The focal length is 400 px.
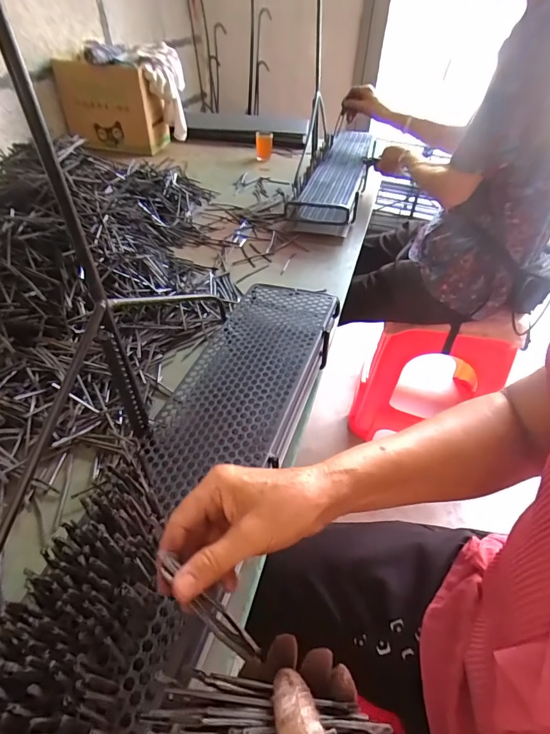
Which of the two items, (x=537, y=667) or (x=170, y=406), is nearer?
(x=537, y=667)

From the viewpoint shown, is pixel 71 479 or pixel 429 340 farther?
pixel 429 340

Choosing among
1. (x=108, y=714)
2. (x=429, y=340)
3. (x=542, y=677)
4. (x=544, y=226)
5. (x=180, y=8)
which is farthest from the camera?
(x=180, y=8)

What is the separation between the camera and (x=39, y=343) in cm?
60.4

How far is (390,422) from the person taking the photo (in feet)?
3.884

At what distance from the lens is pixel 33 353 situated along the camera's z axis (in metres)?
0.591

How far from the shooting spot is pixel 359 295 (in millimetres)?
946

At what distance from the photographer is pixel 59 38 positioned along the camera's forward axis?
4.284 ft

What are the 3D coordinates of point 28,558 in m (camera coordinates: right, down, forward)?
(-0.255, 0.197, 0.410)

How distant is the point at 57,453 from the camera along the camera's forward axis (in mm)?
502

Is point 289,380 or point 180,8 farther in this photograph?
point 180,8

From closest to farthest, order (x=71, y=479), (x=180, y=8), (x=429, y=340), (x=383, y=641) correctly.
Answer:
(x=383, y=641) < (x=71, y=479) < (x=429, y=340) < (x=180, y=8)

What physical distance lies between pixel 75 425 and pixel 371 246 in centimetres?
92.7

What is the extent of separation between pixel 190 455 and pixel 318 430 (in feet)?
2.904

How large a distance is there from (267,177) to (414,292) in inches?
26.00

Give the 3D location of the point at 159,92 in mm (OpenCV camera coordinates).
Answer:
(-372, -882, 1276)

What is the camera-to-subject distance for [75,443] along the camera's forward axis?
20.11 inches

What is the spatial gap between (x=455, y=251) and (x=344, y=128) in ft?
2.324

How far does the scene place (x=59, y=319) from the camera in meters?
0.645

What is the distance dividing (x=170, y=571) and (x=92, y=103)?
1522mm

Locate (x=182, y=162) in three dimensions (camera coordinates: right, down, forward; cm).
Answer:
(-31.2, -69.2, 134.5)

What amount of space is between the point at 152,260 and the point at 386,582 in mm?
643

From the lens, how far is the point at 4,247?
0.601 metres
